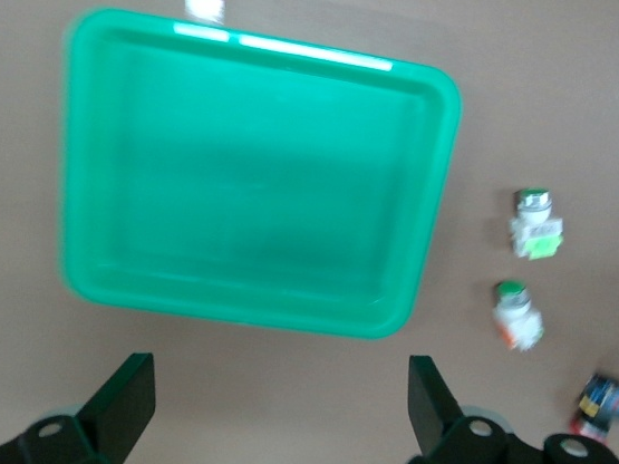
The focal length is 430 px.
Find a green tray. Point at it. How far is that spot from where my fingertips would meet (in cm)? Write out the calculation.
Where the fingertips would meet: at (283, 364), depth ~ 16.4 cm
Green tray: at (255, 174), depth ~ 40.6 cm
Ahead = object depth - fingertip depth = 40.6 - 16.4 = 24.2 cm
Right of the fingertips ~ -4.1 cm
Down from the fingertips ~ -8.7 cm
Distance = sqrt(ahead**2 + right**2 + down**2) = sqrt(24.2**2 + (-4.1)**2 + (-8.7)**2) = 26.0 cm
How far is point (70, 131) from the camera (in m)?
0.36
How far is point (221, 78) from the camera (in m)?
0.38
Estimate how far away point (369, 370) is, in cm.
46.9
